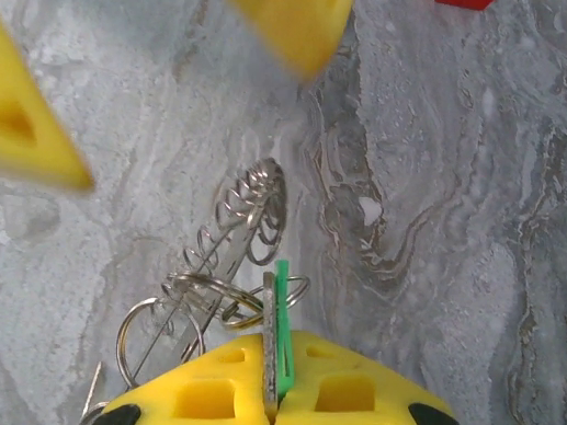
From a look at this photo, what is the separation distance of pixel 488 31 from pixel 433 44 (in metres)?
0.081

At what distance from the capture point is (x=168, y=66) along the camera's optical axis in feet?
0.950

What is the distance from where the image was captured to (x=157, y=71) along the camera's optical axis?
11.22 inches

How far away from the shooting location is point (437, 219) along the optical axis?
0.333 m

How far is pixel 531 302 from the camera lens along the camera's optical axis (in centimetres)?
34.2

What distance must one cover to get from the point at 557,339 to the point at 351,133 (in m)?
0.227

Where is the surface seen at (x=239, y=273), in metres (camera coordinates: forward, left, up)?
(0.266, 0.027, -0.038)

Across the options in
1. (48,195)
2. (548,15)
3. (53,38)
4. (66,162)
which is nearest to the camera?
(66,162)

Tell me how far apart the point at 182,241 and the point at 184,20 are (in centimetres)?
16.5

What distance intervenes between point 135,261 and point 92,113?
9.8 cm

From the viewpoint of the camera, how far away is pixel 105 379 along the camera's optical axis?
0.224 m

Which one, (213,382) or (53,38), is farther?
(53,38)

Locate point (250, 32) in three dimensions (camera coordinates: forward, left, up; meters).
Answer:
(0.323, 0.025, 0.139)

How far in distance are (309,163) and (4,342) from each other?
0.211 m

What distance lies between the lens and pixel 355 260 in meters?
0.298

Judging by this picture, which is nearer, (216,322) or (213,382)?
(213,382)

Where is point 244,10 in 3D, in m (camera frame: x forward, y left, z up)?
(0.099, 0.009, 0.048)

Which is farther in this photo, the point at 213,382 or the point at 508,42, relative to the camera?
the point at 508,42

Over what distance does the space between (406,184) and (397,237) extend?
45 millimetres

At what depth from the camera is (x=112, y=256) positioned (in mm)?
242

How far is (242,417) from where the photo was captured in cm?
6.3

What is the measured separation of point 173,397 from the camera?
6.8 centimetres

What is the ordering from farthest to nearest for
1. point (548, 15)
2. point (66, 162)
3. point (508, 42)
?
point (548, 15) → point (508, 42) → point (66, 162)
